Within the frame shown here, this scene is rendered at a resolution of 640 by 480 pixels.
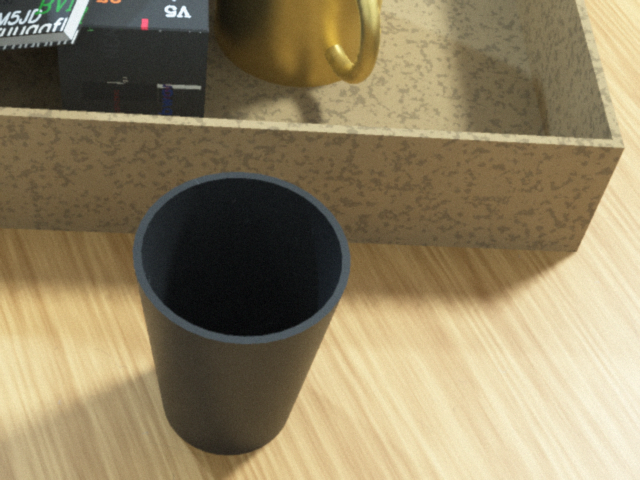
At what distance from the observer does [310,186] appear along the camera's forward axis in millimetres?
532

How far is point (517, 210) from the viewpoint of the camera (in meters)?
0.551

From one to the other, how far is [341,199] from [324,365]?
0.253 feet

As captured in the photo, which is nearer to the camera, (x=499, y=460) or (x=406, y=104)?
(x=499, y=460)

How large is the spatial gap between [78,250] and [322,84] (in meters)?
0.165

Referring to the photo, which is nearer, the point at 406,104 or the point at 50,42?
the point at 50,42

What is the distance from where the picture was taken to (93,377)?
502 millimetres

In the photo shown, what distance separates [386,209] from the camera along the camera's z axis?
21.51 inches

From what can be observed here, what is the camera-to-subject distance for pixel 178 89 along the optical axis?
0.552m

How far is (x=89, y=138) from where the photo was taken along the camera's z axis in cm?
50.2

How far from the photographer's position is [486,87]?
25.21 inches

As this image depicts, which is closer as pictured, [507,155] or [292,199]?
[292,199]

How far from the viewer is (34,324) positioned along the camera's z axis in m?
0.515

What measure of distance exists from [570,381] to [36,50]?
32.1cm

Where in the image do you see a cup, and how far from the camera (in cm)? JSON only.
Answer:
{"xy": [242, 286], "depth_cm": 48.9}

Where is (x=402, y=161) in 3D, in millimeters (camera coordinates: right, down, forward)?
(37, -35, 521)

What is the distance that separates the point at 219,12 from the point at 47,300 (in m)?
0.189

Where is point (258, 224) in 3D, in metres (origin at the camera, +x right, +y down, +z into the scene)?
(-0.024, -0.006, 0.464)
